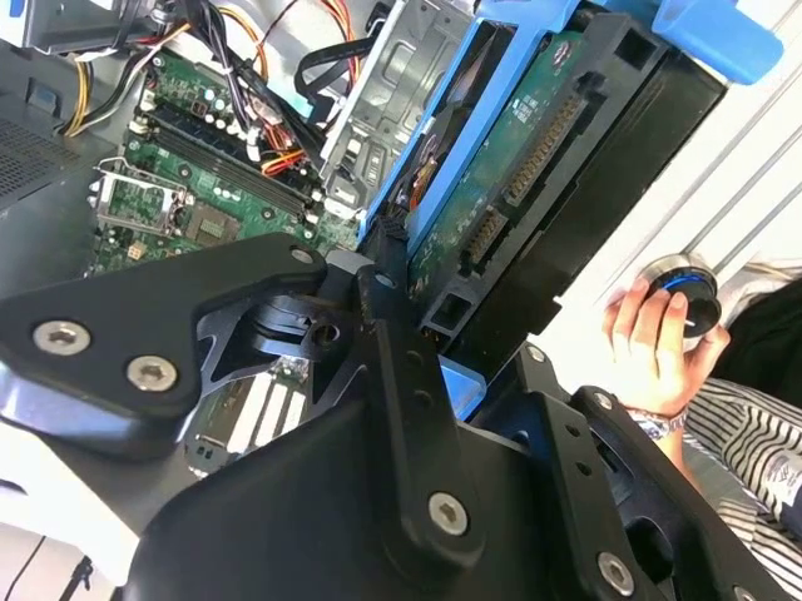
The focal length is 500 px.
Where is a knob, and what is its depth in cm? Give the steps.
Pixel: (683, 274)
Opposite edges: (660, 259), (715, 324)
Size in the image = √((715 − 660)² + (324 − 259)²) = 85 px
Actual size ≈ 7.4 cm
Distance from the camera = focal length × actual size ÷ size in the image = 500 × 7.4 ÷ 85 = 43.5 cm
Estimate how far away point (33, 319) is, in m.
0.063
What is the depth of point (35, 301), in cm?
6.6
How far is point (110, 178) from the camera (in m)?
0.394
